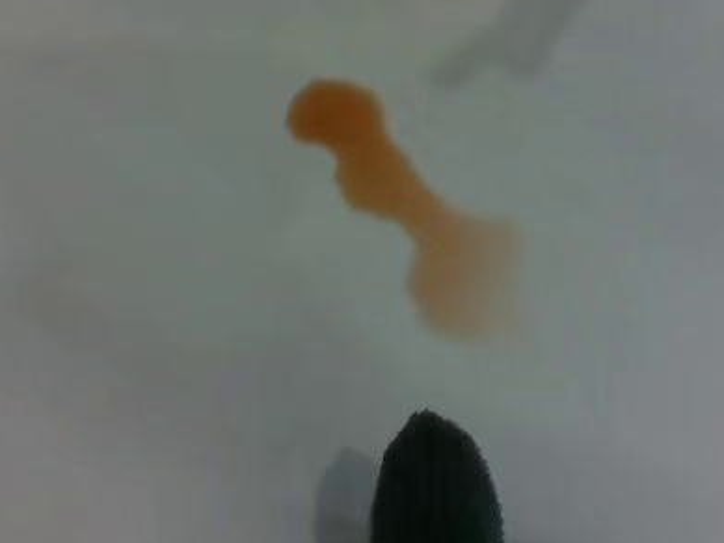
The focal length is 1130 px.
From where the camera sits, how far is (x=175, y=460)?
26.2cm

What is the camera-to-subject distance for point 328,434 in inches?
10.90

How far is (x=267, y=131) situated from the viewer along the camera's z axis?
1.050 feet

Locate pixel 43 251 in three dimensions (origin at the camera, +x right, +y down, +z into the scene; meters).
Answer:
(-0.079, -0.005, 0.279)

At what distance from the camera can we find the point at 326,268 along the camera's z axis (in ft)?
0.99

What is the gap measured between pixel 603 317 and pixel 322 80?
10.6 centimetres

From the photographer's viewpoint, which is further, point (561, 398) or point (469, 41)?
point (469, 41)

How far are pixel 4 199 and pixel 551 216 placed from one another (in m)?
0.15

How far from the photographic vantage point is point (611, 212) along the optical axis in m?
0.34

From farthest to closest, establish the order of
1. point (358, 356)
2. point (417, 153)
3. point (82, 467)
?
1. point (417, 153)
2. point (358, 356)
3. point (82, 467)

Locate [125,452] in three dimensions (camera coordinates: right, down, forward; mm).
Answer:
(-54, 41, 259)

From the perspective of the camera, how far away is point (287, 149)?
1.045 feet

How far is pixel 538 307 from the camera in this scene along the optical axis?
31.6 centimetres

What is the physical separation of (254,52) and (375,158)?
0.161ft

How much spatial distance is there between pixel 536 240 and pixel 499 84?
2.29 inches

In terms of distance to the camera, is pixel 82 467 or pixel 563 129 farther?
pixel 563 129

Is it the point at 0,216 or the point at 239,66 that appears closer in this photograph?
the point at 0,216

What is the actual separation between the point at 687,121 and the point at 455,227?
3.97 inches

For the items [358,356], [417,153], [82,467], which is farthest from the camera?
[417,153]

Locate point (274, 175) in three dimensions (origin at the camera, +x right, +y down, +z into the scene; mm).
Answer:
(-24, -27, 313)

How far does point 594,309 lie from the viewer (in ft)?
1.05

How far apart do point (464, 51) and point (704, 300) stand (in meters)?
0.11

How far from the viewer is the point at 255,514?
0.857 ft
